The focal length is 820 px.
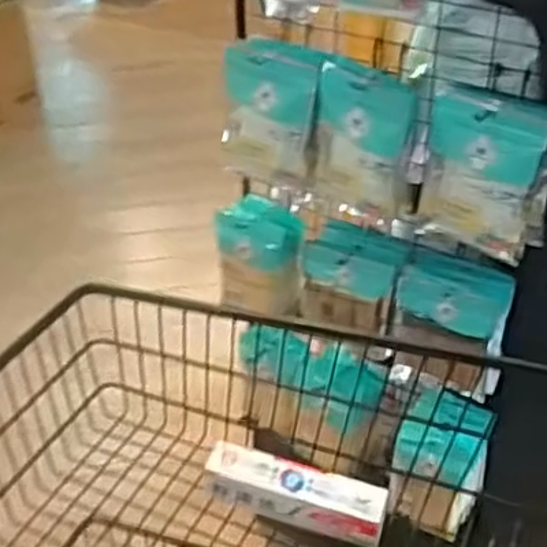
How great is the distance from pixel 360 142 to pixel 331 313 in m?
0.273

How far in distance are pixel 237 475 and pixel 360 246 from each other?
381mm

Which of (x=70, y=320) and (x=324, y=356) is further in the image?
(x=324, y=356)

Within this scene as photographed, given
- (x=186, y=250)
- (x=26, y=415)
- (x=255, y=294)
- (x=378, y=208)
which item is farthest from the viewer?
(x=186, y=250)

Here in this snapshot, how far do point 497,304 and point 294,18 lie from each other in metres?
0.439

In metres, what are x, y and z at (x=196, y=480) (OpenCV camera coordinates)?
(-0.082, 0.221, 0.889)

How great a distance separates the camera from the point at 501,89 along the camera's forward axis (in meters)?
0.906

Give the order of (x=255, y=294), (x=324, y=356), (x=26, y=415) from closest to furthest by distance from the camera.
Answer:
1. (x=26, y=415)
2. (x=255, y=294)
3. (x=324, y=356)

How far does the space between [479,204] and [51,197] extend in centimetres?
216.1

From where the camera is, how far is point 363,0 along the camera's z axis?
0.877 m

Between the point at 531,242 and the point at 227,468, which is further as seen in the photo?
the point at 531,242

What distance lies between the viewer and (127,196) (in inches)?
111.67

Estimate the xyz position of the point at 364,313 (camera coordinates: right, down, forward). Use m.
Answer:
(0.121, 0.053, 1.089)

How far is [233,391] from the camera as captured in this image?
144.7cm

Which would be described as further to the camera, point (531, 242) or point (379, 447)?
point (379, 447)

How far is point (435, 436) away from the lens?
1381 millimetres

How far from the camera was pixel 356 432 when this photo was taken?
4.649ft

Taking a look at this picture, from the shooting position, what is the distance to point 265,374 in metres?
1.368

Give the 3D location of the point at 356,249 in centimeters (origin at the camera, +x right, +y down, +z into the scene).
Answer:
(11.0, -3.2, 109.1)

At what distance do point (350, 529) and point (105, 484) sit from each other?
261mm

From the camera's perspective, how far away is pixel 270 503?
83.9 cm

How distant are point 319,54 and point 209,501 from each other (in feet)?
1.744

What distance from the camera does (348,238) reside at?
111.6 centimetres
